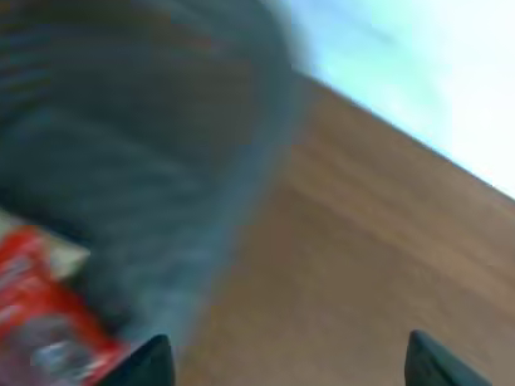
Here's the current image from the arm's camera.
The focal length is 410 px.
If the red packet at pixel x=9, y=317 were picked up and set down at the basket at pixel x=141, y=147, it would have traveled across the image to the right.
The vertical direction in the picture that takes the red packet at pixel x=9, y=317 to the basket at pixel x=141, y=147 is up.
